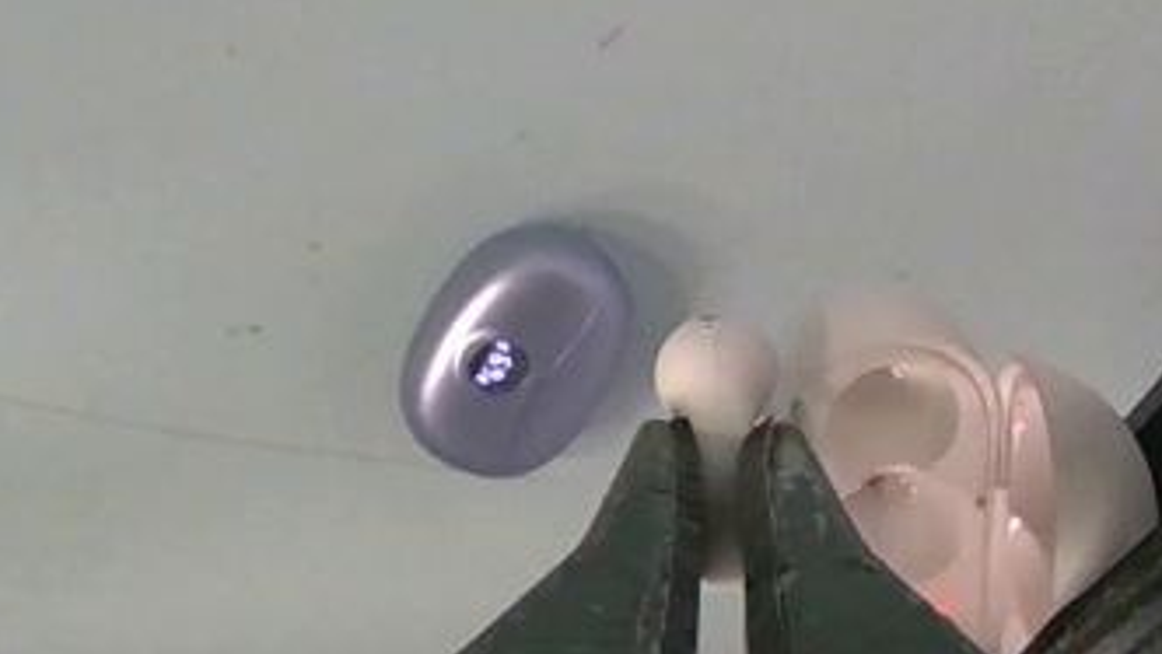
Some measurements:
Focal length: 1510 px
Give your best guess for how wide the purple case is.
about 4.9 cm
